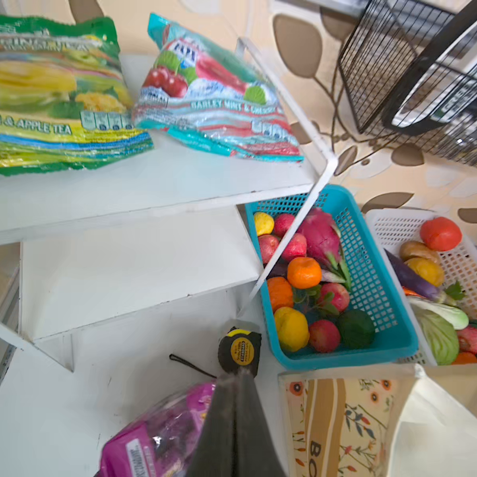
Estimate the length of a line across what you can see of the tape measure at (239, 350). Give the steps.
True span: about 7.0 cm
Edge pixels: (218, 348), (259, 353)
Span in the image = sqrt((259 - 218)^2 + (353 - 348)^2) = 41 px
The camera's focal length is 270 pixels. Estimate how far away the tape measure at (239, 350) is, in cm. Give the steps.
Depth = focal length * true span / span in the image = 270 * 7.0 / 41 = 46.1 cm
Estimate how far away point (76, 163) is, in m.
0.18
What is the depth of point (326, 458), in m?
0.31
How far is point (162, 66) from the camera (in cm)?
19.0
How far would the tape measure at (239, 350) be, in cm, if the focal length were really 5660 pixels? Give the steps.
Depth = focal length * true span / span in the image = 5660 * 7.0 / 41 = 966.3 cm
